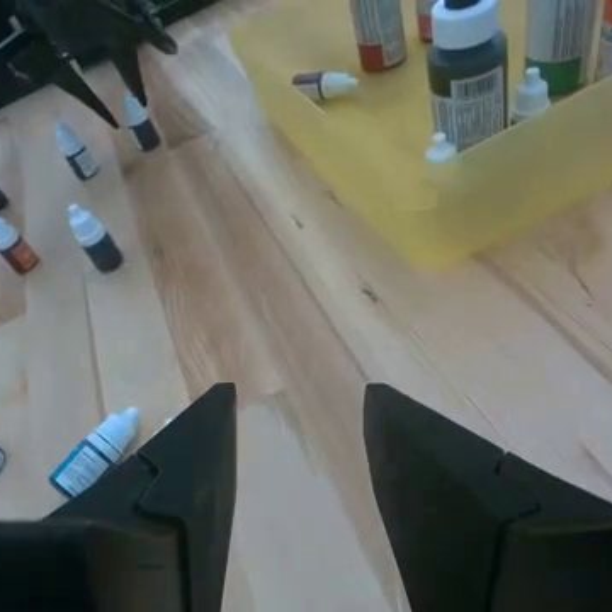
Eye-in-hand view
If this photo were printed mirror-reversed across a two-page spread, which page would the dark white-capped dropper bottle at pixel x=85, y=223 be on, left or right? right
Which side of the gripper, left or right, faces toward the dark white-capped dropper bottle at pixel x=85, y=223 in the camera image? left
